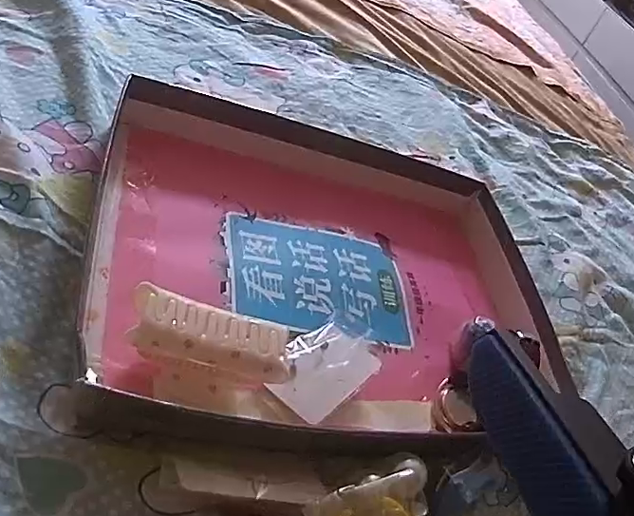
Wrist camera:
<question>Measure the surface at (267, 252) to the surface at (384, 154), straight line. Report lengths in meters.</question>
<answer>0.138 meters</answer>
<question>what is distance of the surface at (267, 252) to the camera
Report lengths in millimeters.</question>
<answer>353 millimeters</answer>
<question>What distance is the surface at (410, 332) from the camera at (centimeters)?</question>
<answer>36.9 centimeters</answer>
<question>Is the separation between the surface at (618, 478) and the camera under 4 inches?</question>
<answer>yes</answer>
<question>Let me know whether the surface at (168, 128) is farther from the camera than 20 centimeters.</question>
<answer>yes</answer>
